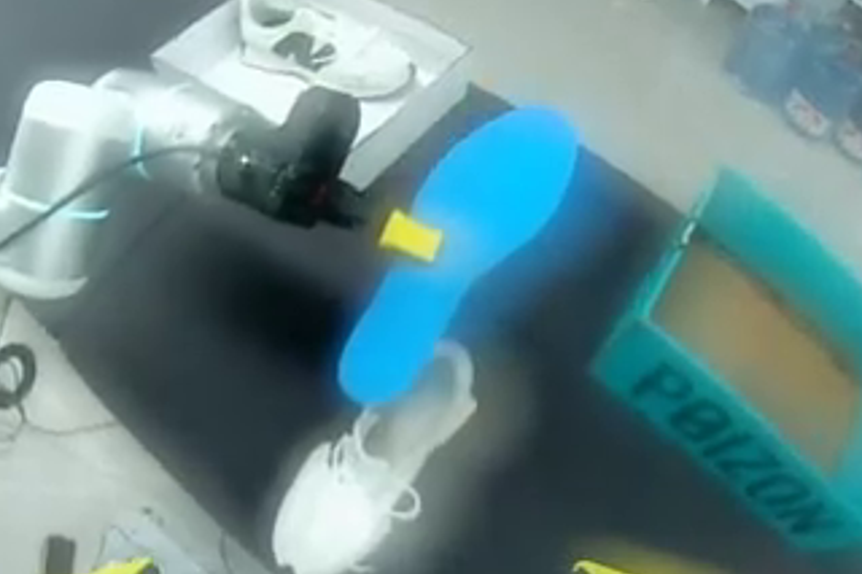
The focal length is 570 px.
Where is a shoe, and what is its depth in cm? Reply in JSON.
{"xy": [351, 491], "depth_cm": 51.8}
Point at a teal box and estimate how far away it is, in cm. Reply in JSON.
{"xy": [841, 505], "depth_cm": 43.9}
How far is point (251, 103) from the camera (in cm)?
79.2
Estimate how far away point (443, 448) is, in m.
0.626
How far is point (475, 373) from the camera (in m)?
0.653
